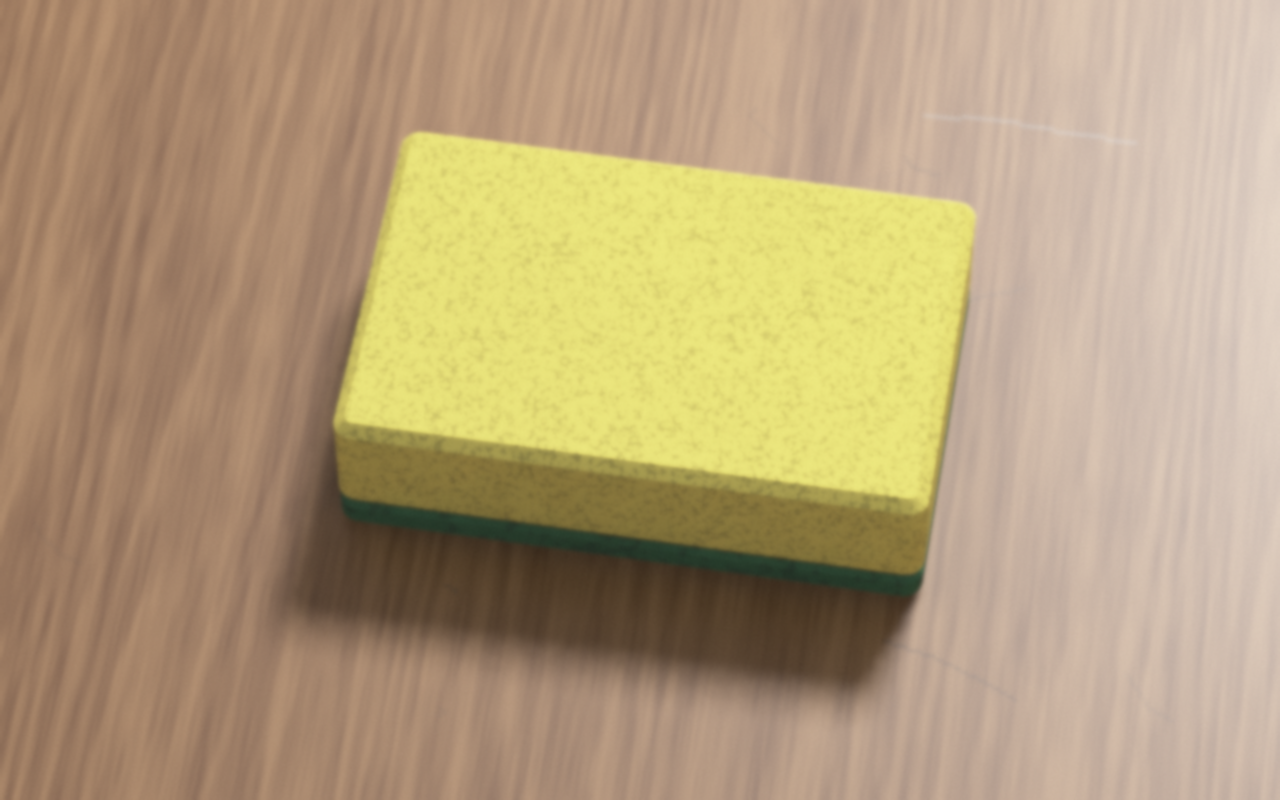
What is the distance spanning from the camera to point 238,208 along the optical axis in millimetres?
965

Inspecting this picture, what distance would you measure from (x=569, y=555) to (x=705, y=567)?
2.4 centimetres

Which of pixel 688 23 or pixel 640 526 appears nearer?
pixel 640 526

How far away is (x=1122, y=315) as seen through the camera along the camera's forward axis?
95.0 centimetres

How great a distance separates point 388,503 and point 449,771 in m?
0.05

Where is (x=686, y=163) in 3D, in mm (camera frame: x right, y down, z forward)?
(8, -43, 970)

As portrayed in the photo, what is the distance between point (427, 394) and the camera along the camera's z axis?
0.91 meters

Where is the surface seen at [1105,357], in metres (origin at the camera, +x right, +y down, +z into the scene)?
(0.083, -0.008, 0.945)

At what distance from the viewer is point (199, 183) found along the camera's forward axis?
0.97 m

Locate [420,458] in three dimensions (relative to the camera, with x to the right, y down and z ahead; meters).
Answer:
(-0.037, 0.010, 0.905)

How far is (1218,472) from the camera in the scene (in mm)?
930

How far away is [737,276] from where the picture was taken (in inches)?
36.23

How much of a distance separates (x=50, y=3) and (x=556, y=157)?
11.5 cm

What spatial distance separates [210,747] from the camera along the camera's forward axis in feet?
2.95

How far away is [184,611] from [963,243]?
149 millimetres

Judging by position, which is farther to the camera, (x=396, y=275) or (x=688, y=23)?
(x=688, y=23)

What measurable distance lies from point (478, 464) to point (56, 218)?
0.355 feet

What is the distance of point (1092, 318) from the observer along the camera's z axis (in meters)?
0.95

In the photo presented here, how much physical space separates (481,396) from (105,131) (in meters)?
0.11

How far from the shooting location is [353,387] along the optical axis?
0.91 metres
